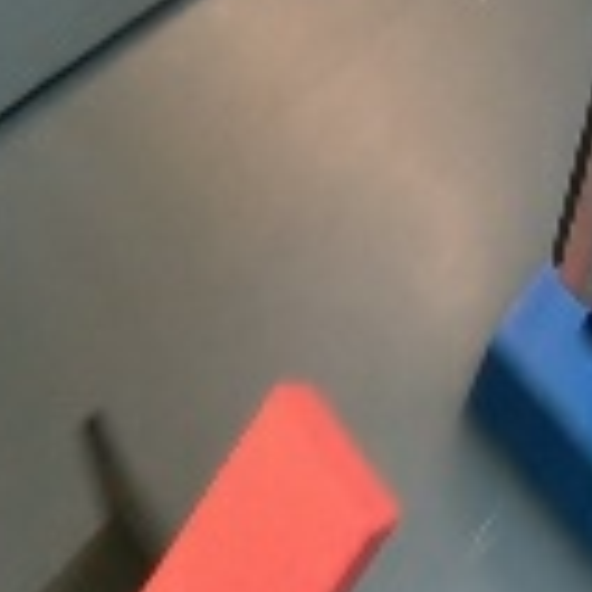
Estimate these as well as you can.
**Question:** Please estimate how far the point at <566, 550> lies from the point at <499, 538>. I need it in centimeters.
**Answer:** 2.7 cm.

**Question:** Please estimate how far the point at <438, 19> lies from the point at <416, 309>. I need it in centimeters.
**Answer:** 13.4 cm.

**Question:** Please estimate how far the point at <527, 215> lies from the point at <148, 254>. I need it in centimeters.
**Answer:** 17.6 cm.

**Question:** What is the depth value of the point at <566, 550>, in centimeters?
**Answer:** 34.8 cm.

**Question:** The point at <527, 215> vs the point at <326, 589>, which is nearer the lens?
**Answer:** The point at <326, 589>.

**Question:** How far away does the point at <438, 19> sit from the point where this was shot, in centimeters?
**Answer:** 45.1 cm.

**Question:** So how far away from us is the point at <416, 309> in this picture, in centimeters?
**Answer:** 38.5 cm.

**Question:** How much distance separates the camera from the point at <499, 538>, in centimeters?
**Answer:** 34.8 cm.

